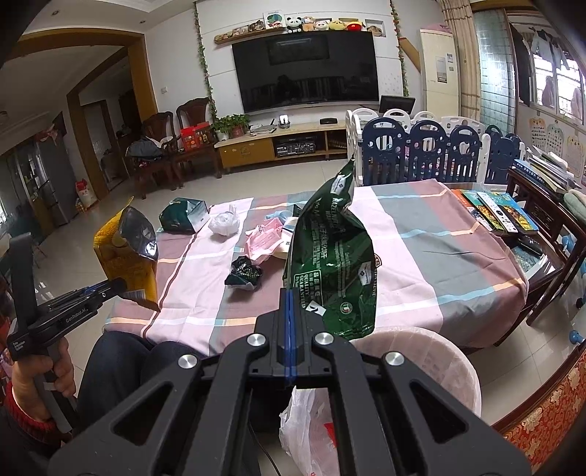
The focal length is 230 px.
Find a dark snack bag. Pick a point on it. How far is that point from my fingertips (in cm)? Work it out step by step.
Where the fingertips would meet: pixel (292, 299), depth ~ 12.9 cm
Dark snack bag: pixel (330, 263), depth ~ 14.4 cm
Forward = object depth - fingertip depth = 14.4 - 12.9 = 1.5 cm
Right of the fingertips ~ 2.5 cm
Down from the fingertips ~ -2.0 cm
Distance = sqrt(forward**2 + right**2 + down**2) = sqrt(1.5**2 + 2.5**2 + (-2.0)**2) = 3.5 cm
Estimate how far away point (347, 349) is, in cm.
7.3
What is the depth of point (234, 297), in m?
0.42
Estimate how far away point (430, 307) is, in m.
0.33
